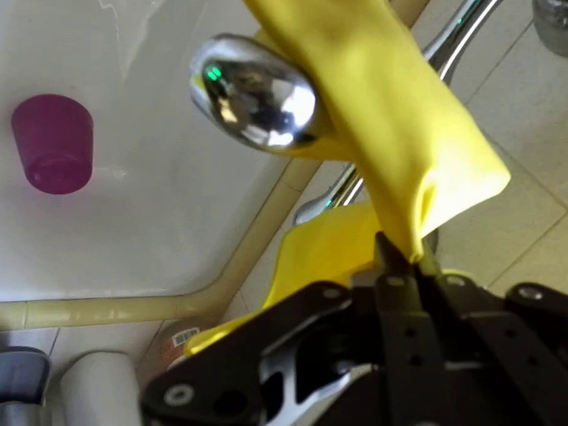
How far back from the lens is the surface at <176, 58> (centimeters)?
51 cm
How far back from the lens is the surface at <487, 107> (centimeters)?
32 cm
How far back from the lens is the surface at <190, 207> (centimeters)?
56 cm
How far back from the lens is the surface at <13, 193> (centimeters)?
52 cm
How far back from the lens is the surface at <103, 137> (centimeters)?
54 cm
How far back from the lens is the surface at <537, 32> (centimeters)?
29 cm
